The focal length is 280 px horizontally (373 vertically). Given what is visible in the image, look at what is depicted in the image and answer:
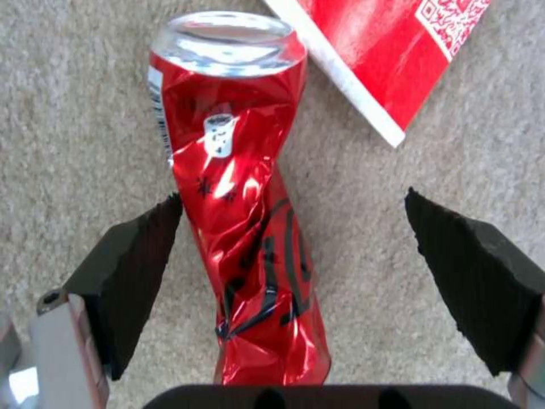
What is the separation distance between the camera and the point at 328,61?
12.5 cm

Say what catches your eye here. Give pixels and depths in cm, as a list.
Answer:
- crushed red can (244, 226): 10.1 cm

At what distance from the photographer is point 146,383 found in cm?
15.4

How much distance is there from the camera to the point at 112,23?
128 millimetres

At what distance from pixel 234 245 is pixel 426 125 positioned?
110 mm

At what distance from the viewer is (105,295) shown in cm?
7.1

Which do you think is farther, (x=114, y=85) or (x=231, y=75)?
(x=114, y=85)

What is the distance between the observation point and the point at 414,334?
160mm

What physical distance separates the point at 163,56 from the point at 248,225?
0.170 ft

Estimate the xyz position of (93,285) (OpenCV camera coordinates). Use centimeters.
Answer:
(-4.6, 1.6, 7.1)

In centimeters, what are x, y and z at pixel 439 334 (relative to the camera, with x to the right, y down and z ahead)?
(9.7, 5.7, 16.1)

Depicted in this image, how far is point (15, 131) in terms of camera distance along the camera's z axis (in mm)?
132

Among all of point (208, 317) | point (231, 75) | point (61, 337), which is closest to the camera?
point (61, 337)

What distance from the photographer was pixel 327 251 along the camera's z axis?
0.150m

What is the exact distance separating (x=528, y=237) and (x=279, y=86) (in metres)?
0.161

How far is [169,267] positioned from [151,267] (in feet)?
0.164

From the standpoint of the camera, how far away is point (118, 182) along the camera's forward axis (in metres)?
0.138

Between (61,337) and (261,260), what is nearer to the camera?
(61,337)
